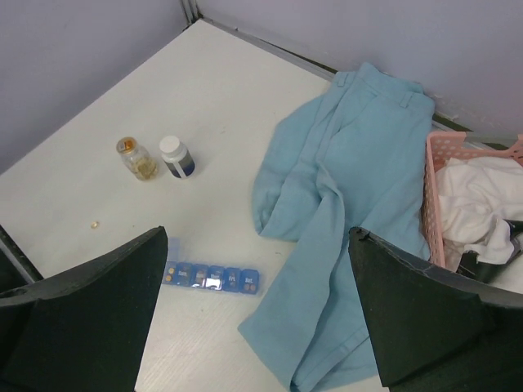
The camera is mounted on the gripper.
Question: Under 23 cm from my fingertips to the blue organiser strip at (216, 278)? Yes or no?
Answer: no

